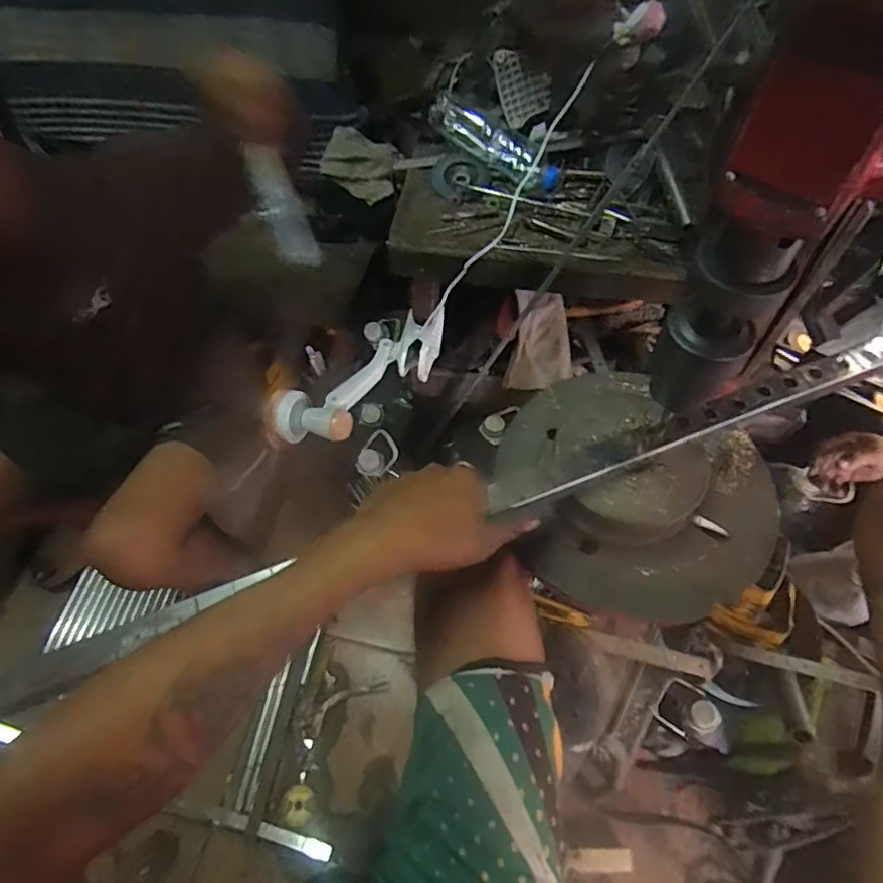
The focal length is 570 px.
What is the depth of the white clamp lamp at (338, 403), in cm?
97.1
